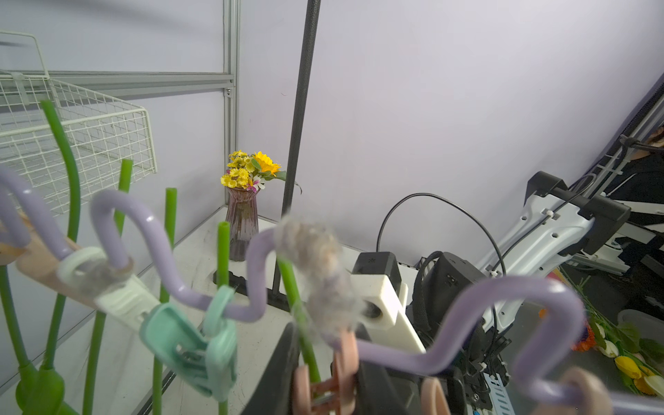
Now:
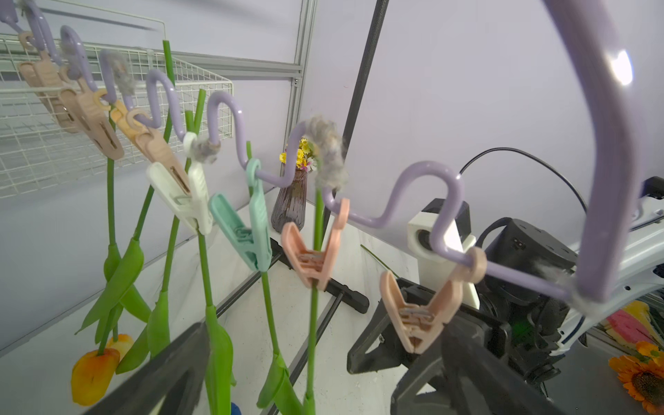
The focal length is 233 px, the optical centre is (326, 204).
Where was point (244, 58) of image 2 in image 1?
[160, 72]
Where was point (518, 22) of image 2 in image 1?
[438, 28]
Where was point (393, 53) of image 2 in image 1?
[328, 59]
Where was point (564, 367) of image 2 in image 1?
[510, 329]
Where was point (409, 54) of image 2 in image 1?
[344, 59]
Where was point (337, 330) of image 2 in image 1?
hidden
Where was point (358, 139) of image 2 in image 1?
[304, 147]
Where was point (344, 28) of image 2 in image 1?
[274, 34]
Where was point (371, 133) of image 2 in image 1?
[317, 140]
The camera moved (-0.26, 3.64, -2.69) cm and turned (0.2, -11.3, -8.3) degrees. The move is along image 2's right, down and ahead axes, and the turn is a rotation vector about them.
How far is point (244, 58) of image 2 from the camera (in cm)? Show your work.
In image 1: (160, 72)
Lens distortion: small, but non-square pixels can throw off triangulation
Depth ~ 55.7 cm
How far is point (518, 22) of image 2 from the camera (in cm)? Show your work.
In image 1: (438, 28)
Lens distortion: small, but non-square pixels can throw off triangulation
Depth ~ 50.5 cm
